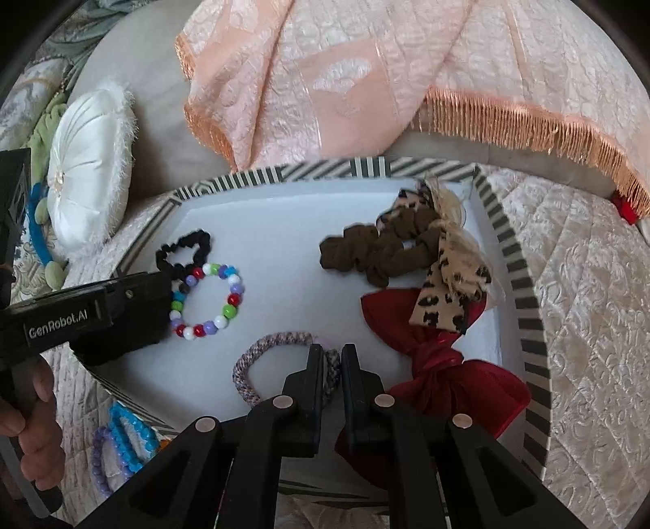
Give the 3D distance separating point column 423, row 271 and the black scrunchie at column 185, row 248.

About 8.8 in.

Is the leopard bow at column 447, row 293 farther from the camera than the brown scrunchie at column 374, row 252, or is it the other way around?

The brown scrunchie is further.

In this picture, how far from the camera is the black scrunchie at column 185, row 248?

9.0 in.

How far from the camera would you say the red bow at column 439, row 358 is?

Looks like 4.0 in.

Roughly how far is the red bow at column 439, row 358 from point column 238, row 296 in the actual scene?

Just about 5.2 in.

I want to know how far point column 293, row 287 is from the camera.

Estimated at 6.6 in.

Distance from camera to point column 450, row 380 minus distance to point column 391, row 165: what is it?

Something like -3.9 in.

